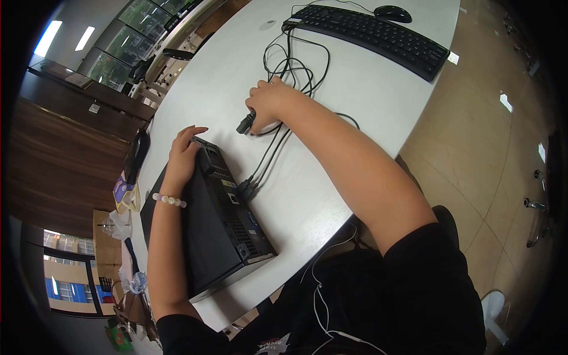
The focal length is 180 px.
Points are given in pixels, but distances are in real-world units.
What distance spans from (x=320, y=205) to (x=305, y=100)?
6.30 inches

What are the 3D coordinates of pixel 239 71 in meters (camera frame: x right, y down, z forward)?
(-0.133, -0.324, 0.478)

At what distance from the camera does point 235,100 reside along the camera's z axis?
447mm

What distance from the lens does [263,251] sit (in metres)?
0.27

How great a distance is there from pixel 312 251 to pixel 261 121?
22.7cm

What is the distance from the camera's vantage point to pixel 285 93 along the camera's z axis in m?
0.26

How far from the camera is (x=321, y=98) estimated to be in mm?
317

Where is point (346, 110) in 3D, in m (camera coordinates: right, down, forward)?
(0.112, -0.117, 0.289)

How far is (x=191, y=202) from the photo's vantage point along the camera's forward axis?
0.28m

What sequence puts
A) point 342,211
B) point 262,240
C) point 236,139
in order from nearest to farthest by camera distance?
point 342,211 < point 262,240 < point 236,139

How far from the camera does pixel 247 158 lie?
1.214 feet

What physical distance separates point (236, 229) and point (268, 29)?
0.61m

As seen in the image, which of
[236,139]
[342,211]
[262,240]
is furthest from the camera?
[236,139]

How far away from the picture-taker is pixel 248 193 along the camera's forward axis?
0.32m

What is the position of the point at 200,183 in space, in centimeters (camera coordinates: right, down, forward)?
(-13.6, 1.1, 28.1)

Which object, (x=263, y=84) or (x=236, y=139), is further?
(x=236, y=139)

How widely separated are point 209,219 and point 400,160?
549mm

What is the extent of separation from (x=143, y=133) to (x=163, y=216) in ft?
2.31

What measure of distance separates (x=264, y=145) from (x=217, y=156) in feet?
0.36

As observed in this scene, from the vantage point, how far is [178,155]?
27.3 centimetres

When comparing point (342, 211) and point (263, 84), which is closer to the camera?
point (342, 211)

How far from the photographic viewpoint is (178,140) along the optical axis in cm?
29.1
